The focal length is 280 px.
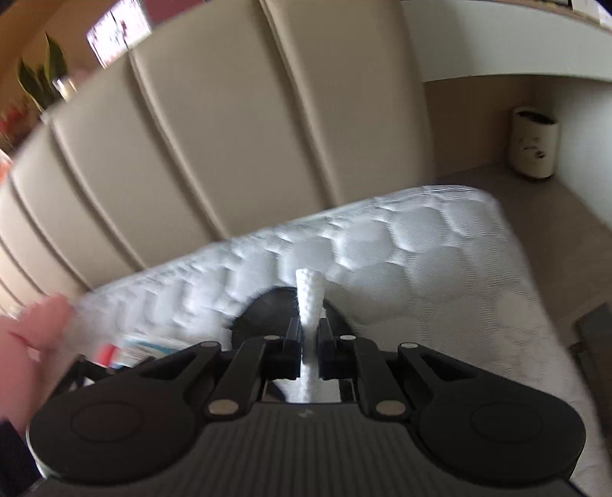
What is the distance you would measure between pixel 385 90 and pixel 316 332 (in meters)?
0.331

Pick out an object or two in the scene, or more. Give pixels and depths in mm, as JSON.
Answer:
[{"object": "beige padded headboard", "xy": [230, 134], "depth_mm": 333}, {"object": "mattress", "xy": [421, 245], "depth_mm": 304}, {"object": "white cylindrical bin", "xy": [534, 143], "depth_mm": 820}]

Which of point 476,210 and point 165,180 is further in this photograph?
point 165,180

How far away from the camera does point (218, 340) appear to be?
28.9 centimetres

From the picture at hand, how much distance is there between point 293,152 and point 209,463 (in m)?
0.370

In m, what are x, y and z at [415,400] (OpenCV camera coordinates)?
(0.028, 0.038, 0.067)

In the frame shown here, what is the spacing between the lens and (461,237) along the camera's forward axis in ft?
0.961

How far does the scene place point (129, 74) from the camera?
253 mm

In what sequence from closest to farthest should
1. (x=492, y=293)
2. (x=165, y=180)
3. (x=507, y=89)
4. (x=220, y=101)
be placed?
(x=492, y=293) → (x=220, y=101) → (x=165, y=180) → (x=507, y=89)

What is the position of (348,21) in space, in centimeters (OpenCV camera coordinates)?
(4.4, -28.9, 25.0)

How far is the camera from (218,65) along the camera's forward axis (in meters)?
0.272

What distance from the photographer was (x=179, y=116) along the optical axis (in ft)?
1.003

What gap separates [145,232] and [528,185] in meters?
1.384

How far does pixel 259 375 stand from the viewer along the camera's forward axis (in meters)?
0.074

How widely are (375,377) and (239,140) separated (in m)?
0.349

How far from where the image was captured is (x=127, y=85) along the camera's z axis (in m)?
0.262

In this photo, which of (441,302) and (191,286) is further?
(191,286)

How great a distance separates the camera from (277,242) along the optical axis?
0.381m
